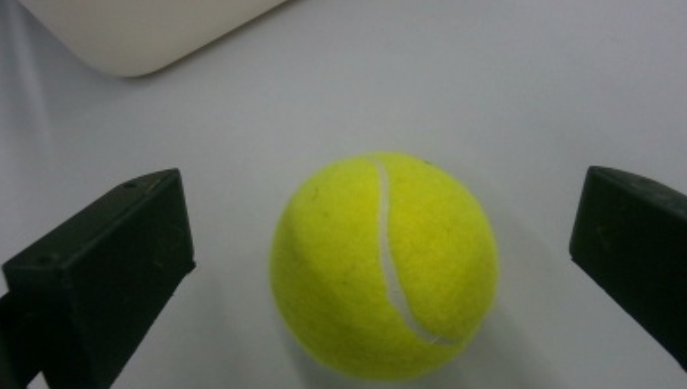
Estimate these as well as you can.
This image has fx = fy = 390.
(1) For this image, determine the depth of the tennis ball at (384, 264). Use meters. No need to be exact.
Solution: 0.09 m
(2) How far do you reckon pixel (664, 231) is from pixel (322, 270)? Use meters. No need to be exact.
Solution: 0.07 m
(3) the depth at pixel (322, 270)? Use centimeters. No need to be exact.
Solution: 9 cm
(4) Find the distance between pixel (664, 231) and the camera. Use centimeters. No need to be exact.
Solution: 7 cm
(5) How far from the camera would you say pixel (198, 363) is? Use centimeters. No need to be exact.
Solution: 14 cm
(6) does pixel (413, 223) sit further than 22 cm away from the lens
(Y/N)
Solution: N
